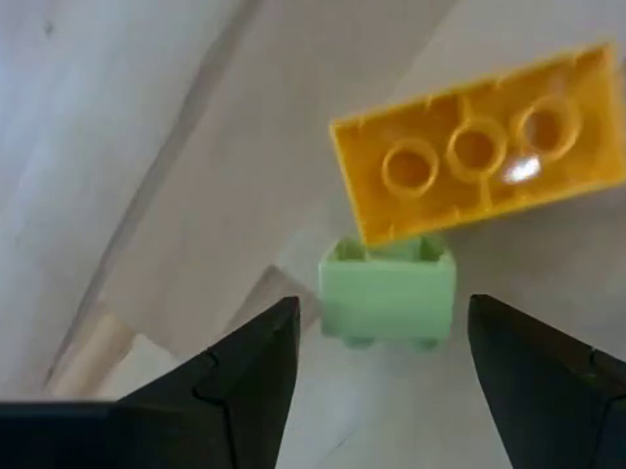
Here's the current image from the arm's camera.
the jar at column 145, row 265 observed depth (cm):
Not in view.
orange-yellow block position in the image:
column 489, row 143
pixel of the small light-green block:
column 387, row 293
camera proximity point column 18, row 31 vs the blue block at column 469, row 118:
Not visible.
